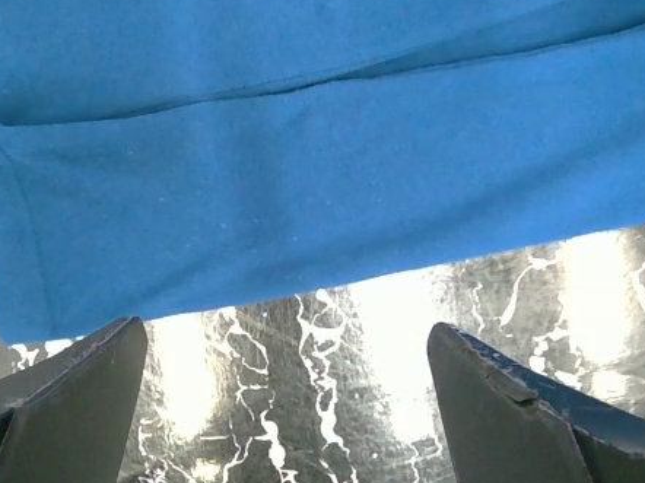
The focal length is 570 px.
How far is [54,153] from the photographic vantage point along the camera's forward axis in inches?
11.29

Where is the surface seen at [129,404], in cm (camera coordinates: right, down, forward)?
(-4.7, 4.0, 13.5)

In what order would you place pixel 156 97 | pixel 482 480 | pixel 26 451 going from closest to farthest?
pixel 26 451, pixel 482 480, pixel 156 97

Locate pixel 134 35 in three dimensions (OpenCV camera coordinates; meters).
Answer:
(-0.094, -0.103, 0.284)

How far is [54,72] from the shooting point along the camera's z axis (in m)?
0.282

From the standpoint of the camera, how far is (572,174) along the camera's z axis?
12.26 inches

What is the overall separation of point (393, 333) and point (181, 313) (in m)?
0.117

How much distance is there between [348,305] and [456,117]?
0.115m

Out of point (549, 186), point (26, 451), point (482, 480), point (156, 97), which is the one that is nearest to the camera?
point (26, 451)

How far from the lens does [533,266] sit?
1.059 feet

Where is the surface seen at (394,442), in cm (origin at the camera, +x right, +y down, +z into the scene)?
(4.2, 11.7, 32.8)

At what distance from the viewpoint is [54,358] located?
0.362 ft

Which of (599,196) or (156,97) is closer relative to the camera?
(156,97)

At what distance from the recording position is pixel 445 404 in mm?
141

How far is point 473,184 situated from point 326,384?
136 mm

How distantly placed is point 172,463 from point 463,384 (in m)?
0.243

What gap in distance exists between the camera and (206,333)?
12.18 inches

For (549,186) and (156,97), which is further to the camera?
(549,186)

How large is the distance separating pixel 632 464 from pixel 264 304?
0.255 m

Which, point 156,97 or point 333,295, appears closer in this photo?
point 156,97

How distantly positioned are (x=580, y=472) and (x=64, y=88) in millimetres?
286

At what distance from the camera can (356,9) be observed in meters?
0.292

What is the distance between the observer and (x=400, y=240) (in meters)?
0.309
